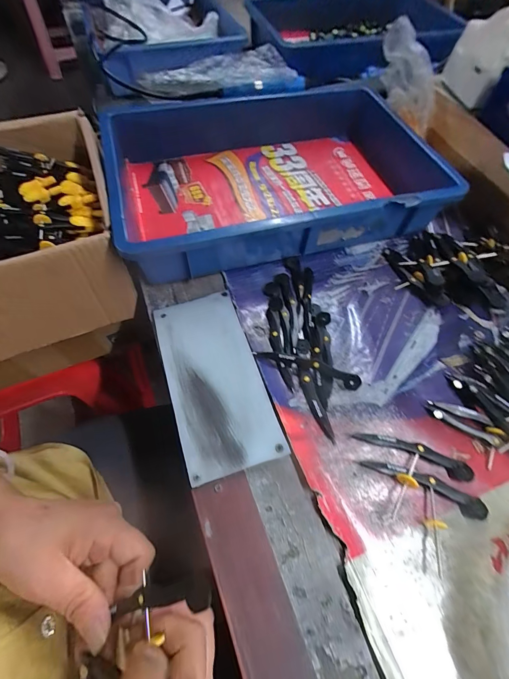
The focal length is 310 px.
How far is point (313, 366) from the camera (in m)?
0.329
